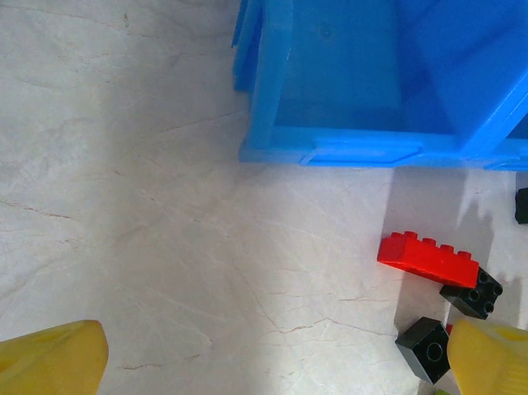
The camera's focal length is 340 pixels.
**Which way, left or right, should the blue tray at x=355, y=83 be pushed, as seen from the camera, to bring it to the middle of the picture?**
left

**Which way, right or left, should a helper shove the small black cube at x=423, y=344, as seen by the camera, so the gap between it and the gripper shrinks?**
left

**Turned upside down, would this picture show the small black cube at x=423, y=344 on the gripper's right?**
no

